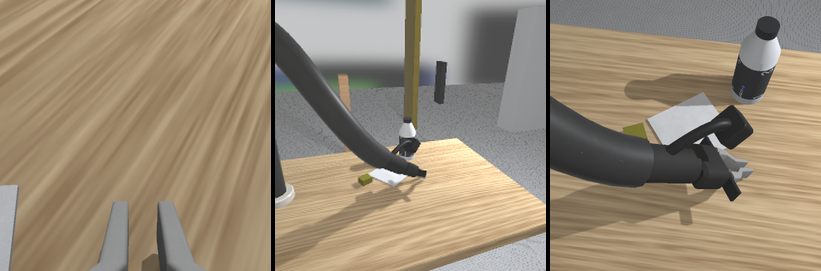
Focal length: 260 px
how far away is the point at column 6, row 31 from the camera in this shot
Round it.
About 14 cm
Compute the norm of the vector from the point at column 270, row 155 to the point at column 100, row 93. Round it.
About 9 cm
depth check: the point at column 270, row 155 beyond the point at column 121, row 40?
Nope
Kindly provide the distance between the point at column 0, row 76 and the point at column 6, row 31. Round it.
About 3 cm
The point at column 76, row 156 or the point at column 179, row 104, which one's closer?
The point at column 76, row 156
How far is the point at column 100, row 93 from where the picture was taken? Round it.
About 13 cm
